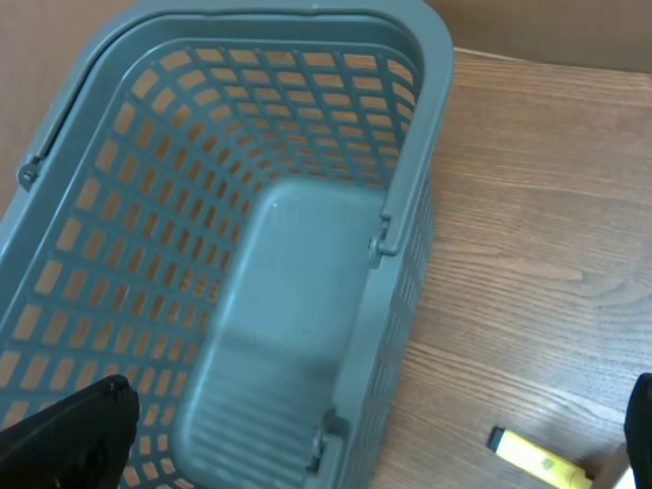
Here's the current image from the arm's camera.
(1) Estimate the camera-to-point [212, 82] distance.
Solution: Approximately 0.404 m.
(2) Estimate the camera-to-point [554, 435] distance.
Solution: Approximately 0.400 m.
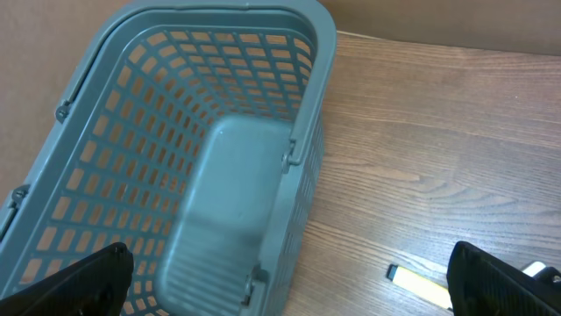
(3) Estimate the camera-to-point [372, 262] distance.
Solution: Approximately 0.440 m.
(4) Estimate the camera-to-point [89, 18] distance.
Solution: Approximately 0.432 m.
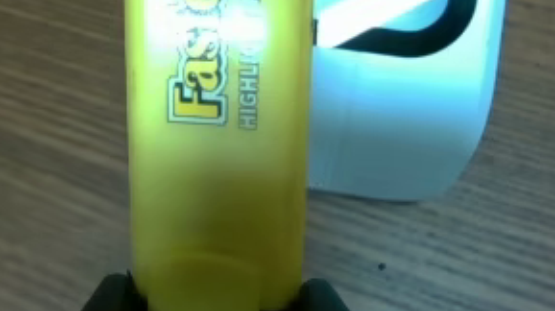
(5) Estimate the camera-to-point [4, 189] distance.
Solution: Approximately 0.210 m.
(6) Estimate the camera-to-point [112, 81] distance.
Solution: Approximately 0.220 m.
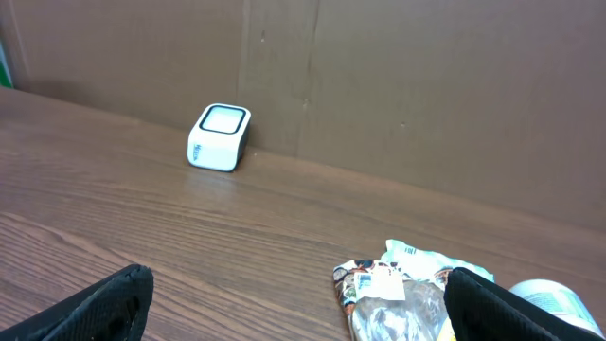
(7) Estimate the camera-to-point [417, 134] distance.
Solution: Approximately 0.568 m.
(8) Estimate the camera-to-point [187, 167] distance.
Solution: Approximately 0.542 m.
